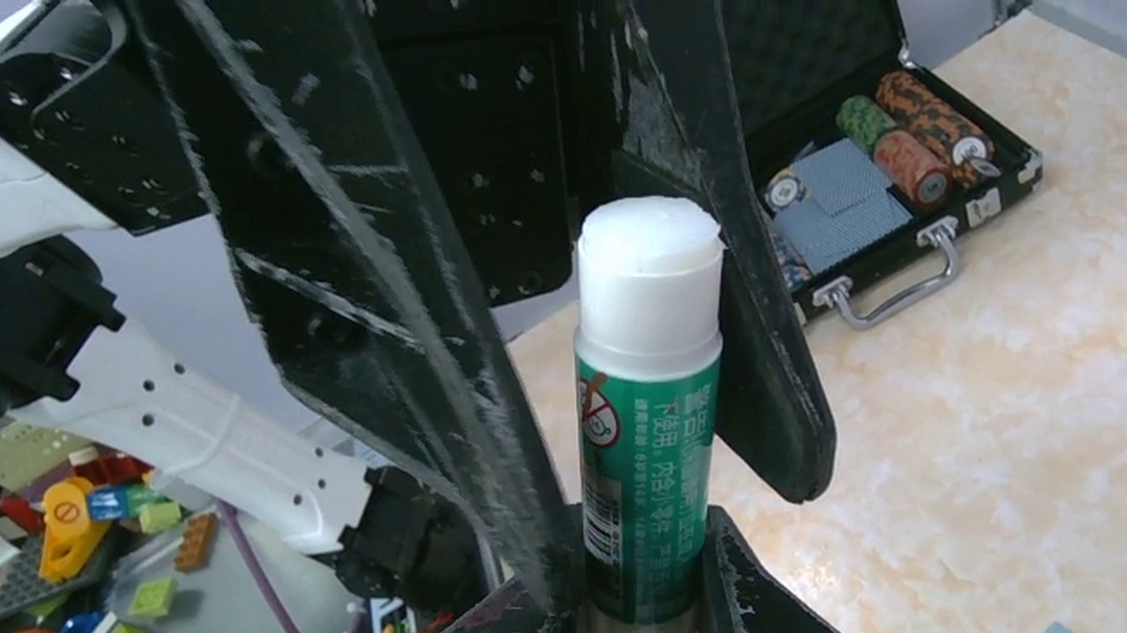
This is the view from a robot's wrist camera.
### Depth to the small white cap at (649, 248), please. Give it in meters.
approximately 0.085 meters

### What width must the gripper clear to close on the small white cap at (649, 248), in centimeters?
approximately 1.7 centimeters

